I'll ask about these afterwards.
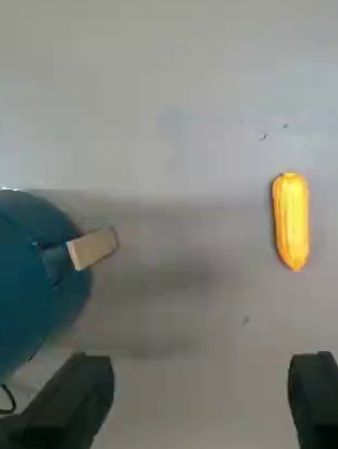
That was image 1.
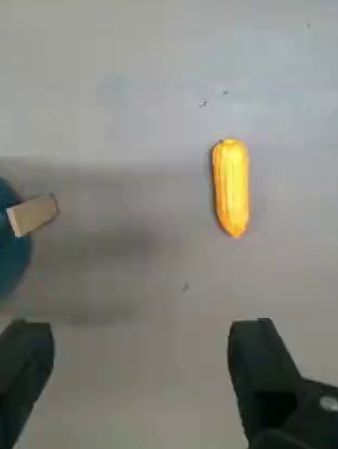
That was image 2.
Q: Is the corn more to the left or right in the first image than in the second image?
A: right
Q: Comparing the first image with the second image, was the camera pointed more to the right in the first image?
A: no
